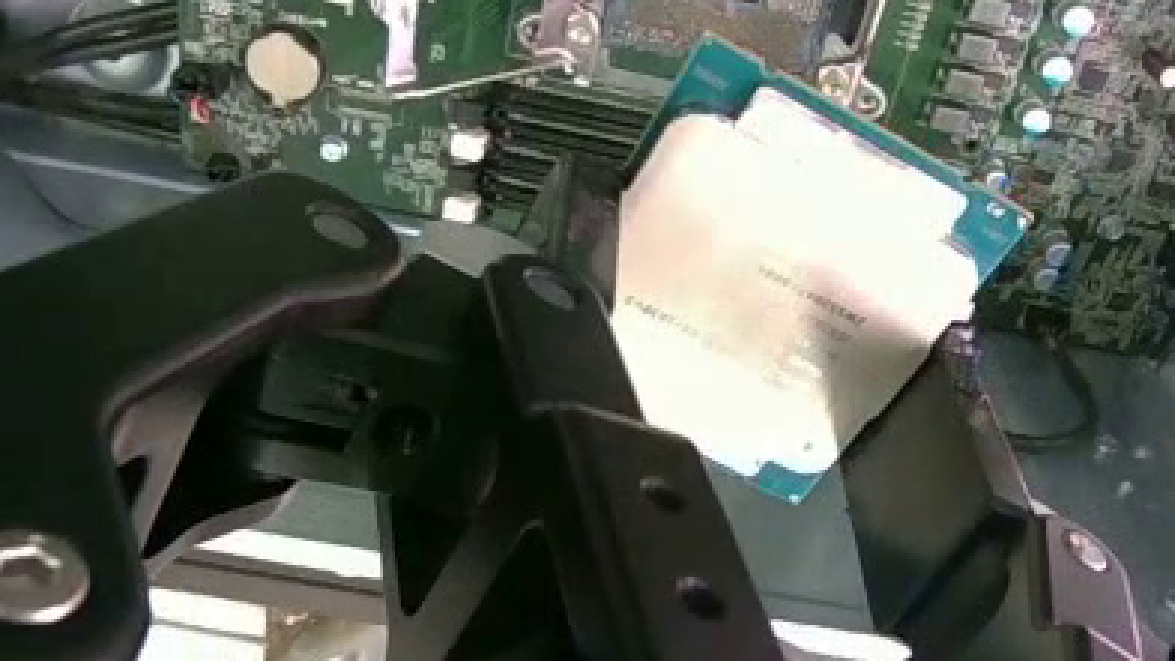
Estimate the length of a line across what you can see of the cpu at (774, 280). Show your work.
Physical span ~ 4.3 cm
Opposite edges: (622, 191), (919, 364)
Span in pixels = sqrt((919 - 622)**2 + (364 - 191)**2) = 344 px
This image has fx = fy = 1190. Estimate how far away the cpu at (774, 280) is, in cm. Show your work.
Distance from the camera = focal length * physical span / span in pixels = 1190 * 4.3 / 344 = 14.9 cm
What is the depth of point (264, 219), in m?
0.10
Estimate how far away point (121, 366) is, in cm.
8.0
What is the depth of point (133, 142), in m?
0.35
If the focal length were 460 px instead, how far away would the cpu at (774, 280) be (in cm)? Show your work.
Distance from the camera = focal length * physical span / span in pixels = 460 * 4.3 / 344 = 5.8 cm
